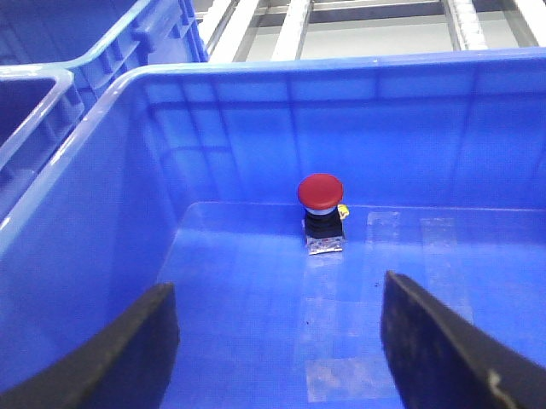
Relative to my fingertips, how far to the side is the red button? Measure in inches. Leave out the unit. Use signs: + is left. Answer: -1.5
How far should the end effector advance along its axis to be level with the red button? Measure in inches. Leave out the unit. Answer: 8.7
